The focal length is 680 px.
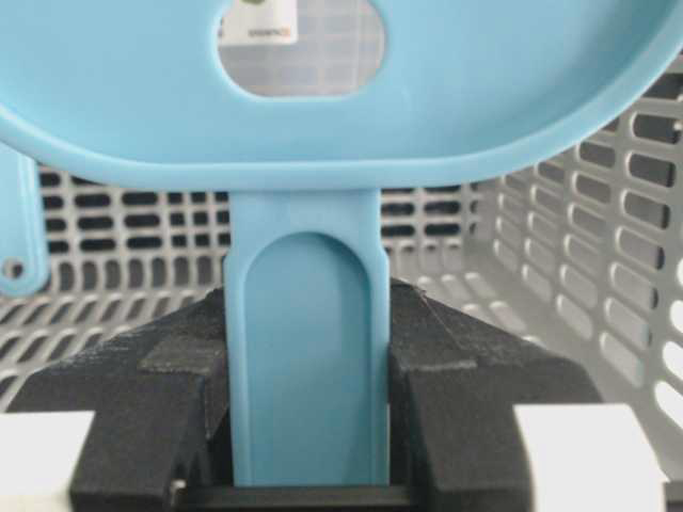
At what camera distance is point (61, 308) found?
1.278 ft

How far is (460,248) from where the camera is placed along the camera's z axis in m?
0.409

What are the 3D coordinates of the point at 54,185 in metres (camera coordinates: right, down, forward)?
(-0.156, -0.038, 0.384)

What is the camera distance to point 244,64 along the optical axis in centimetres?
32.5

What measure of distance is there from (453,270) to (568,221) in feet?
0.314

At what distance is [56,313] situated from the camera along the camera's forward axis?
385 millimetres

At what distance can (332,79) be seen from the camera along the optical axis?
1.073 feet

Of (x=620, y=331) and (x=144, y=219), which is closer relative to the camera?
(x=620, y=331)

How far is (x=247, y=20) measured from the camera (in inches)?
12.62

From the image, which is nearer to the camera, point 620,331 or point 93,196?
point 620,331

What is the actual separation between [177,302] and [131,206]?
0.200 feet

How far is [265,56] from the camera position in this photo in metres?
0.325

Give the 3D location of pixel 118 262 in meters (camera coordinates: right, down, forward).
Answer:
(-0.123, 0.006, 0.397)

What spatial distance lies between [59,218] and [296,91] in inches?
6.43

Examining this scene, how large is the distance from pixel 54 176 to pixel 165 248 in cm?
7.4

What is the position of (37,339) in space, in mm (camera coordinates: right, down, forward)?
(-155, 47, 361)

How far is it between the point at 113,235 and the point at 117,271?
0.075ft

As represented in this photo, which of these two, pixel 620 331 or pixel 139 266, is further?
pixel 139 266

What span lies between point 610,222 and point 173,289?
0.239 metres

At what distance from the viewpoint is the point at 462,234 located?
407 millimetres

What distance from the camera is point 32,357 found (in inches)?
13.72
